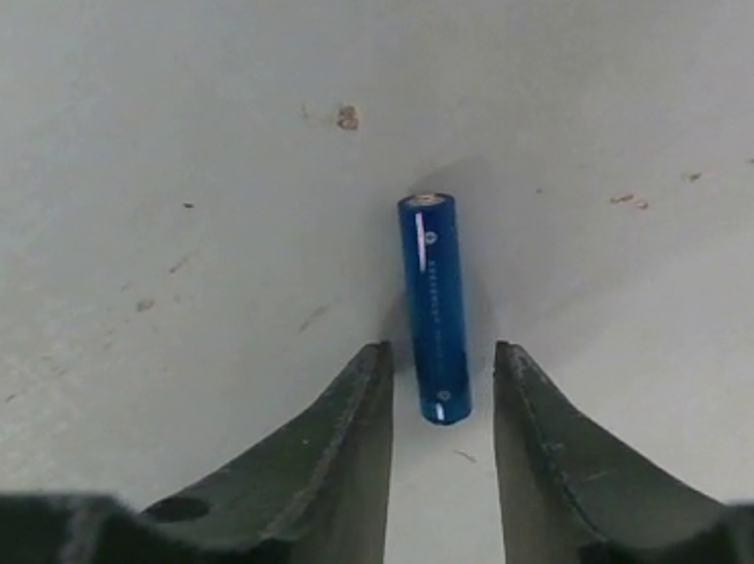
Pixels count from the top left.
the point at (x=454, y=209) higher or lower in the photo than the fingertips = higher
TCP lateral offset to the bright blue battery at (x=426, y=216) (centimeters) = 0.2 to the left
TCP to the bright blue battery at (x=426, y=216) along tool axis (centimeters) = 1.2
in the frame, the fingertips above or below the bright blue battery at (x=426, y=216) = below
